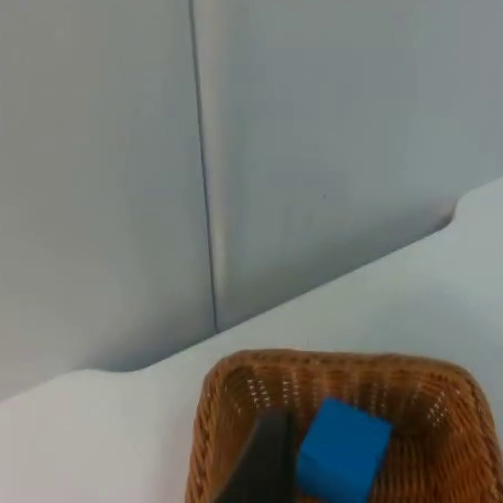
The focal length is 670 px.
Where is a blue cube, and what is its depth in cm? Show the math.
Pixel: (343, 455)
Opposite edges: (323, 501), (360, 410)
Apparent size = sqrt((360 - 323)^2 + (501 - 410)^2) = 98 px
Real size ≈ 6.6 cm
Depth = focal length * real size / apparent size = 670 * 6.6 / 98 = 45.1 cm
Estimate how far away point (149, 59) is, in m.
0.400
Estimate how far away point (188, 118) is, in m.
0.443
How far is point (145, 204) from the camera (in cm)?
47.2
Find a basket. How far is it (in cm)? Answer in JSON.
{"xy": [354, 363], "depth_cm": 48.0}
